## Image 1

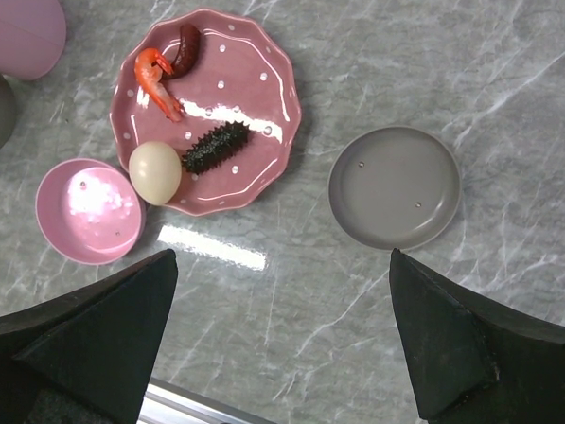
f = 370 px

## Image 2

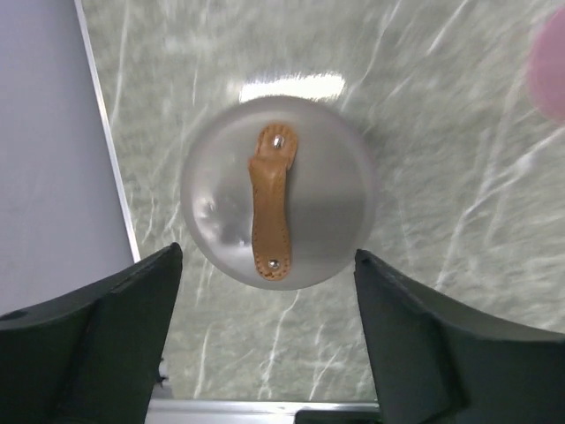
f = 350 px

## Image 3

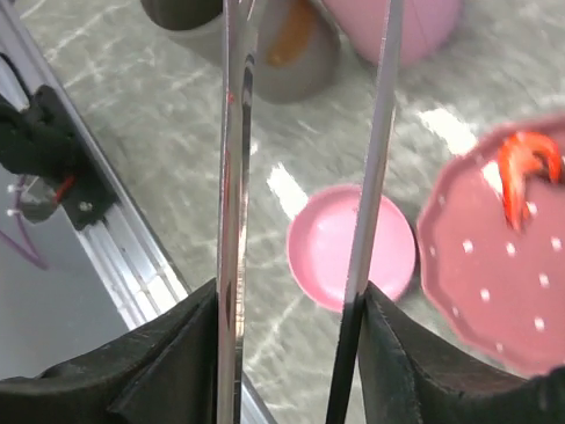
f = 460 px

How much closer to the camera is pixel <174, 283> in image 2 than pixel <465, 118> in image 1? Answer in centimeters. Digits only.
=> 18.4
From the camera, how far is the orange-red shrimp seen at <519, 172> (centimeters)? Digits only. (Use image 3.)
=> 34.1
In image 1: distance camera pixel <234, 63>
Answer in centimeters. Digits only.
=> 36.1
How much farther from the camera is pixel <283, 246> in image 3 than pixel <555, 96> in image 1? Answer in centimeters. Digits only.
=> 13.9
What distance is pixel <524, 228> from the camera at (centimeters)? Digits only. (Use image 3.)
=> 34.5
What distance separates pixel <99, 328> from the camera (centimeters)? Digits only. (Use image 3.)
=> 54.0
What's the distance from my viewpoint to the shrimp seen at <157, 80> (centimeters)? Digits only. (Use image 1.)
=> 36.9
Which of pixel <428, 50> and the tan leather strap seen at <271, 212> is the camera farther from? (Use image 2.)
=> pixel <428, 50>
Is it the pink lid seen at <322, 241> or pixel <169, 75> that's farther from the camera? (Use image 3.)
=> pixel <169, 75>
